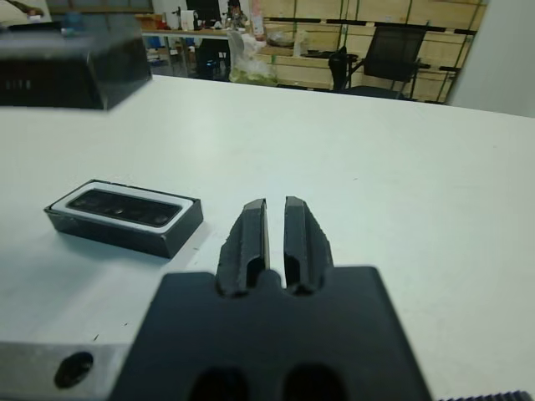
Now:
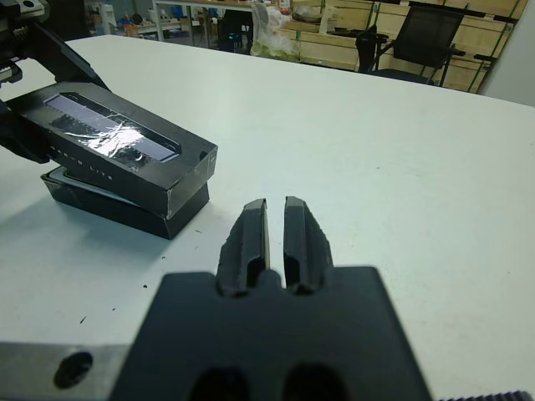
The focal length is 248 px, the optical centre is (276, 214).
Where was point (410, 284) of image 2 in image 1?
[392, 279]
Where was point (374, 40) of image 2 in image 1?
[345, 60]
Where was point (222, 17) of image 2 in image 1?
[199, 45]
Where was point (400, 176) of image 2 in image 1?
[377, 184]
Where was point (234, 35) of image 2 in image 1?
[212, 62]
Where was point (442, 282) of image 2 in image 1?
[420, 275]
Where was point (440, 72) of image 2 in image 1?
[409, 85]
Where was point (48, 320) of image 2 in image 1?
[60, 341]
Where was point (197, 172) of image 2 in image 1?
moved
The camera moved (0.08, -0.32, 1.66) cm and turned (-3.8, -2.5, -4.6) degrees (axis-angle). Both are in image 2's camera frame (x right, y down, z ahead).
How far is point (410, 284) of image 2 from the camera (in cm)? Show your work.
Same point in image 1: (392, 279)
Lens distortion: small
Without the rotation = (392, 279) rotated by (3.8, 2.5, 4.6) degrees = (398, 272)
Disparity in x = 398 - 410 = -12 px
Pixels from centre = 398 - 276 = 122 px
Depth = (focal length * move right - pixels from centre * move ahead) / disparity = (248 * 0.08 - 122 * 1.66) / (-12) = (19.84 - 202.52) / (-12) = -182.68 / (-12) = 15.2 cm
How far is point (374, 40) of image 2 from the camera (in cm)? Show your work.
Same point in image 1: (345, 60)
Lens distortion: small
Without the rotation = (345, 60) rotated by (3.8, 2.5, 4.6) degrees = (374, 41)
Disparity in y = 41 - 40 = 1 px, too small to triangulate
Estimated depth: about 188.6 cm
